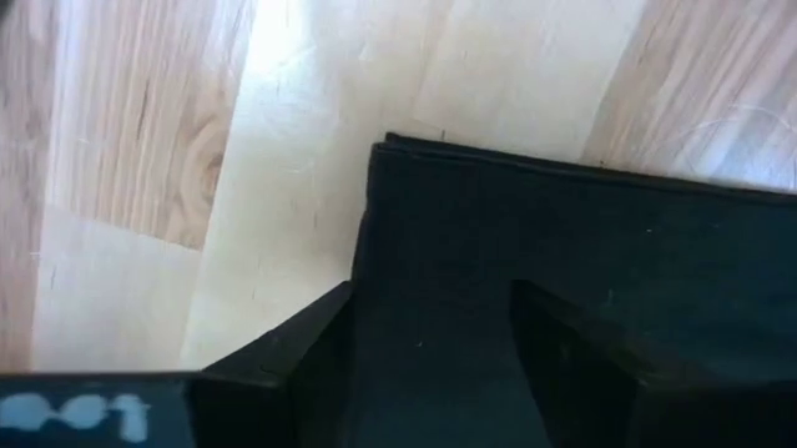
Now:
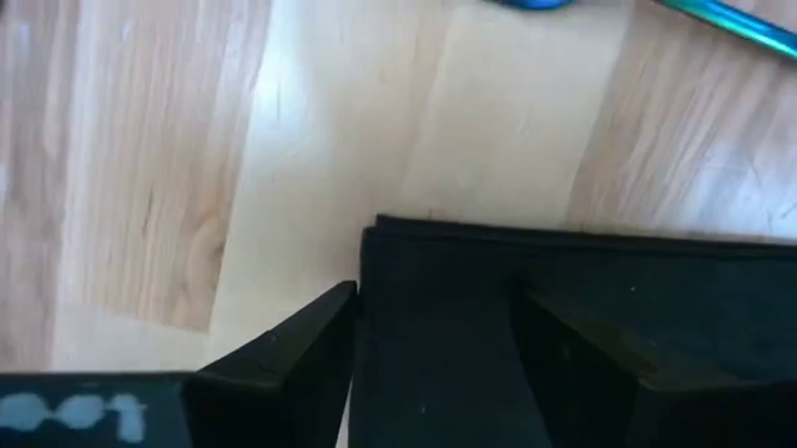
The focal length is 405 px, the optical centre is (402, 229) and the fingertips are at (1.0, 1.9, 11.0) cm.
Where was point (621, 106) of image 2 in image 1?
[657, 29]
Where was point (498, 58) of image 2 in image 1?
out of view
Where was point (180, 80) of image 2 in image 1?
out of view
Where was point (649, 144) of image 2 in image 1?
[682, 75]
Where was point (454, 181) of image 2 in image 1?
[471, 102]
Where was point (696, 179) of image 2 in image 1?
[726, 119]
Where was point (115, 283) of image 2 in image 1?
[106, 190]
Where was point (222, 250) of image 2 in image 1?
[220, 160]
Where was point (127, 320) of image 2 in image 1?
[118, 231]
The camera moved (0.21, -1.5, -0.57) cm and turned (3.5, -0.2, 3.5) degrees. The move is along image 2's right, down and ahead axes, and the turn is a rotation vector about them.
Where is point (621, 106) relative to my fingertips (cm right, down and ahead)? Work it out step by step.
Match in image 1: (657, 29)
Lens distortion: small
With the camera's turn undone = (657, 29) rotated by (-3.5, 0.2, -3.5) degrees = (640, 44)
Disparity in y = 44 - 106 = -62 px
Pixels from centre = 44 - 229 = -185 px
Depth = (focal length * move down - pixels from centre * move ahead) / disparity = (405 * (-1.5) - (-185) * (-0.57)) / (-62) = (-607.5 - 105.45) / (-62) = -712.95 / (-62) = 11.5 cm
Right of the camera = (x - centre x) * depth / focal length = (621 - 402) * 11.5 / 405 = 6.2 cm
Down from the camera = (y - centre y) * depth / focal length = (106 - 229) * 11.5 / 405 = -3.5 cm
From the fingertips = (right, down, depth) - fingertips = (6.2, -3.5, 11.5) - (1.0, 1.9, 11.0) = (5.2, -5.4, 0.5) cm
Between the fingers? no
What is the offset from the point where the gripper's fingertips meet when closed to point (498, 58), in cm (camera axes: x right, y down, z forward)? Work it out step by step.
Match in image 1: out of view, so can't triangulate
Depth by eye ~ 10.8 cm
Right of the camera = (x - centre x) * depth / focal length = (498 - 402) * 10.8 / 405 = 2.6 cm
Down from the camera = (y - centre y) * depth / focal length = (58 - 229) * 10.8 / 405 = -4.6 cm
From the fingertips = (right, down, depth) - fingertips = (2.6, -4.6, 10.8) - (1.0, 1.9, 11.0) = (1.6, -6.5, -0.2) cm
Between the fingers? no
